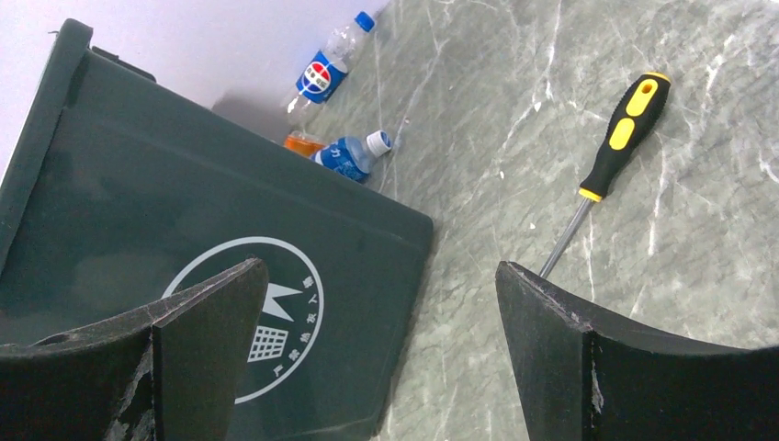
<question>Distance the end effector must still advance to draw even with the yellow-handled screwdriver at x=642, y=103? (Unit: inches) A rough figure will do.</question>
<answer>7 inches.</answer>
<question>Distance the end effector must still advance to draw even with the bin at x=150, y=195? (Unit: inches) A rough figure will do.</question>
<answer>3 inches.</answer>
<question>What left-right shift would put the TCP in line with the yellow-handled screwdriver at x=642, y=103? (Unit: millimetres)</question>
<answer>Right by 187 millimetres.</answer>
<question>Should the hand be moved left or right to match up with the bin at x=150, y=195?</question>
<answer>Left.</answer>
